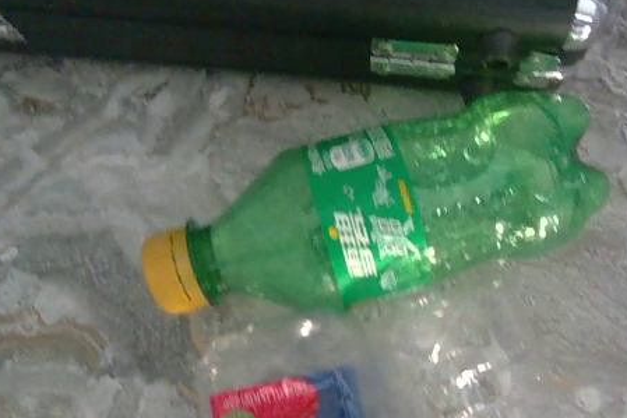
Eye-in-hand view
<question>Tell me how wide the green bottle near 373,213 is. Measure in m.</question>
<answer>0.054 m</answer>
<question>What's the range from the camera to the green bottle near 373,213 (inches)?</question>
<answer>6.8 in</answer>
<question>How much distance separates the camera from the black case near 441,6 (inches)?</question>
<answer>7.2 in</answer>
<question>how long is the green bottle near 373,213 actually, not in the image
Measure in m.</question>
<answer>0.153 m</answer>
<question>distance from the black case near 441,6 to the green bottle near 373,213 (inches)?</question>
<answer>3.0 in</answer>
